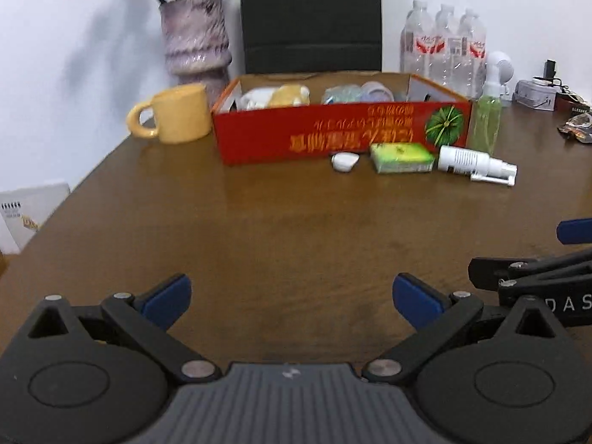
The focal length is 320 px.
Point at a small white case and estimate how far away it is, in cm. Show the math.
Location: (345, 161)
Edges: (331, 162), (357, 162)
Size in the image = 357 - 331 = 26 px
Physical size ≈ 2.9 cm
Depth = focal length * physical size / size in the image = 320 * 2.9 / 26 = 35.7 cm
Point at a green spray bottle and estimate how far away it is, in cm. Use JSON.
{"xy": [486, 115], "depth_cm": 32.1}
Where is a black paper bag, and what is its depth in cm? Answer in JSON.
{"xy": [311, 9], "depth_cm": 47.9}
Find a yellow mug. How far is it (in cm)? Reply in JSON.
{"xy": [177, 114], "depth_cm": 44.5}
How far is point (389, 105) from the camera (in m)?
0.343
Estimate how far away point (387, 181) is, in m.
0.324
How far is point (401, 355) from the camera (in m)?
0.064
